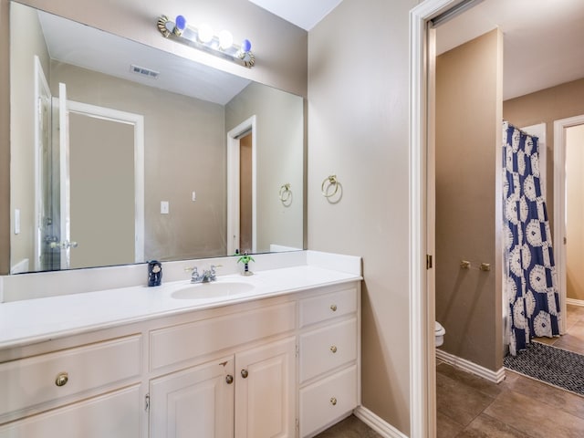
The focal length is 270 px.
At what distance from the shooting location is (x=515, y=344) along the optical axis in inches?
93.3

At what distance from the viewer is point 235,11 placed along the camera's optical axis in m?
1.70

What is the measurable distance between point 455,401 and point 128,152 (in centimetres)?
250

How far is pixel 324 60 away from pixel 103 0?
50.6 inches

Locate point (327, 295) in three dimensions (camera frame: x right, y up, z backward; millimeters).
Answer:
(189, -410, -1466)

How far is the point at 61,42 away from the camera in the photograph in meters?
1.25

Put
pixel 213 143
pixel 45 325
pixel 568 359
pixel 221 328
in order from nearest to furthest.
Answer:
pixel 45 325, pixel 221 328, pixel 213 143, pixel 568 359

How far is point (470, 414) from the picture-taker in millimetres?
1652

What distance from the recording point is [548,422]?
157cm

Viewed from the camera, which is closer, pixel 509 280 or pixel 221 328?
pixel 221 328

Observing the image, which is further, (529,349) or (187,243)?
(529,349)

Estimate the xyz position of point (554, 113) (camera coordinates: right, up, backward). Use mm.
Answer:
(2686, 1079, -2791)

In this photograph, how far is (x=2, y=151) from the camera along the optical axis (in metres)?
1.11

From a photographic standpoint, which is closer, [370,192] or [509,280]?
[370,192]

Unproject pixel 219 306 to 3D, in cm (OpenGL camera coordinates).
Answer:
(-29, -35, -111)

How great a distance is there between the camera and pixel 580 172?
352 cm

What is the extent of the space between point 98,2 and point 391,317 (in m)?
2.15

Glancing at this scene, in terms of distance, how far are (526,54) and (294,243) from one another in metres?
2.49

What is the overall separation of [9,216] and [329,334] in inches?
61.0

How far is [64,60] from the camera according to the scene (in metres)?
1.27

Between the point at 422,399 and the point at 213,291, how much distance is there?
118 centimetres

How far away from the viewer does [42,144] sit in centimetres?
122

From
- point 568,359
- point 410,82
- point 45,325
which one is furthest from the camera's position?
point 568,359
